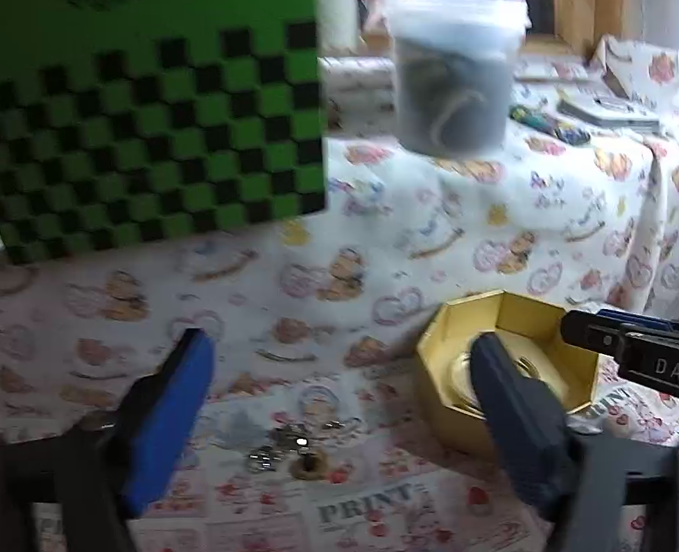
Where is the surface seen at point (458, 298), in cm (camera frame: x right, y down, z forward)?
(8.6, 1.7, 30.0)

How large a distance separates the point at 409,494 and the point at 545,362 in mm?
147

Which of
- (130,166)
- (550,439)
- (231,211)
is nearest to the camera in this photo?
(550,439)

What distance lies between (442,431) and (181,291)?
0.580 feet

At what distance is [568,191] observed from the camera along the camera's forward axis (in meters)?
0.263

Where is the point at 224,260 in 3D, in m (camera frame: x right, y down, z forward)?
(-0.064, -0.008, 0.231)

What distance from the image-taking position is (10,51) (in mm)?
118

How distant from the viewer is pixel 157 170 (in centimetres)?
17.1

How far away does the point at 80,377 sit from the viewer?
0.825 feet

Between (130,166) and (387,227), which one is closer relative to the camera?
(130,166)

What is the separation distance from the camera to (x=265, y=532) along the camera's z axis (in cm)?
20.6

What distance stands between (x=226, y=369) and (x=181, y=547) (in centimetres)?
12.8

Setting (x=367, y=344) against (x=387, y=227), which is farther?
(x=367, y=344)

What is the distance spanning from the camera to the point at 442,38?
0.208m

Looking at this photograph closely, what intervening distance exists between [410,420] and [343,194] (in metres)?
0.152

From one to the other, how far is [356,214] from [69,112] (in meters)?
0.159

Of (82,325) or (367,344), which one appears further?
(367,344)

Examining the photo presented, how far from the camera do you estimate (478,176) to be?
243mm

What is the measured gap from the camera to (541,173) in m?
0.253

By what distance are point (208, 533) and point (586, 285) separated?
353 millimetres

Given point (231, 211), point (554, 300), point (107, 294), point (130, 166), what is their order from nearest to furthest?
point (130, 166)
point (231, 211)
point (107, 294)
point (554, 300)

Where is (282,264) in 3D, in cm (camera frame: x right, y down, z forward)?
(-3.3, -0.6, 24.3)

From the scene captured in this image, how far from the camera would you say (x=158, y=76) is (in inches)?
5.76
